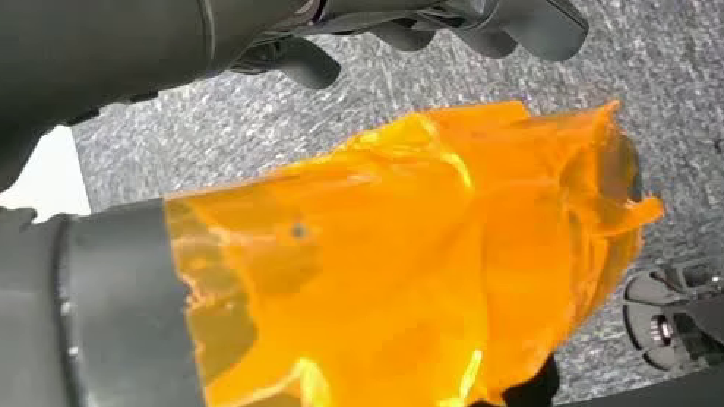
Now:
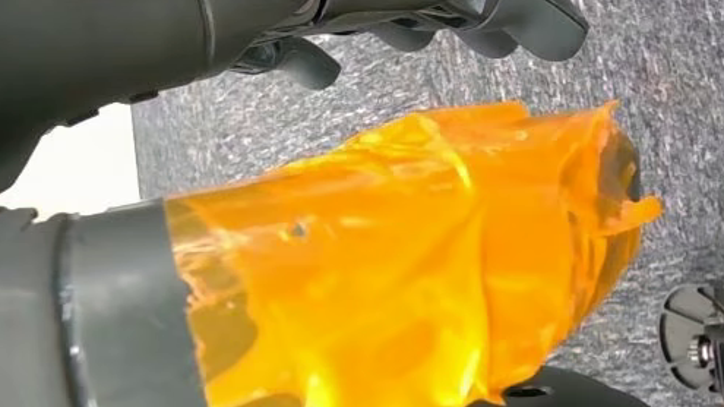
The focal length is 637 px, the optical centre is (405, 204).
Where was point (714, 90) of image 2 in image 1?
[627, 89]
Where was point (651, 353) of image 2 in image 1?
[622, 346]
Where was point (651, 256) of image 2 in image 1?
hidden
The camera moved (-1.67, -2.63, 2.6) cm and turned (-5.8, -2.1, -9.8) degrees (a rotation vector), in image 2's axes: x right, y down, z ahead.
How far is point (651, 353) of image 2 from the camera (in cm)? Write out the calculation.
In image 1: (622, 346)
Lens distortion: small
Without the rotation = (622, 346) rotated by (5.8, 2.1, 9.8) degrees = (622, 318)
Shift in y = 318 - 353 = -35 px
Pixels from centre = 318 - 204 = 114 px
Depth = (focal length * move down - pixels from centre * move ahead) / shift = (637 * (-2.63) - 114 * 2.6) / (-35) = (-1675.31 - 296.4) / (-35) = -1971.71 / (-35) = 56.3 cm
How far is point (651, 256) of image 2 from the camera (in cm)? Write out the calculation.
In image 1: hidden, so can't triangulate
Depth ≈ 55.2 cm
